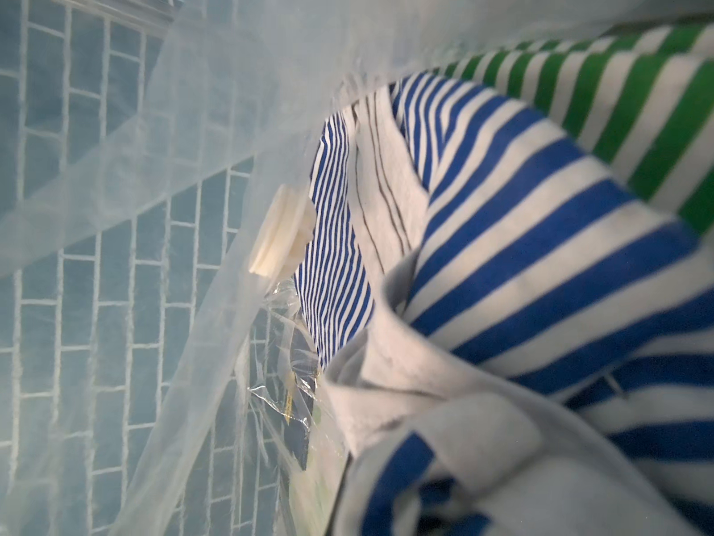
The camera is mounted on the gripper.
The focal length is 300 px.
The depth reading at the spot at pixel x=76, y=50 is 45.8 centimeters.
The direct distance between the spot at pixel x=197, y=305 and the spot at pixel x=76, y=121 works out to 29.3 centimeters.
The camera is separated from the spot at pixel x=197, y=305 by 53.8 centimeters.
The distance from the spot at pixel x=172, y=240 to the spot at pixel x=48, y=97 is 22.5 centimeters.
